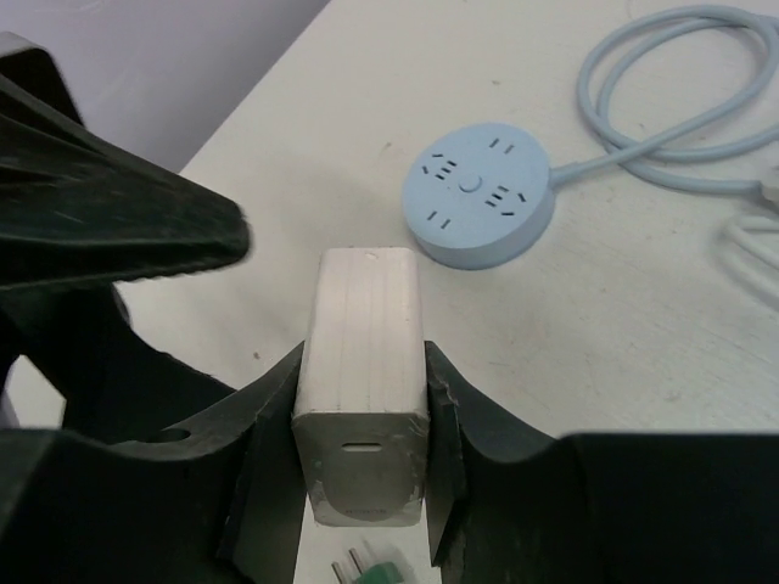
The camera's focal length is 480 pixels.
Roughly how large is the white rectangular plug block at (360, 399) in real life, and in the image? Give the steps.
Real size ≈ 7.3 cm
Opposite edges: (360, 248), (360, 524)
Size in the image = 524 - 248 = 276 px
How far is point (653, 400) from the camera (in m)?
0.249
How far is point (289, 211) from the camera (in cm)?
41.8
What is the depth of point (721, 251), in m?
0.265
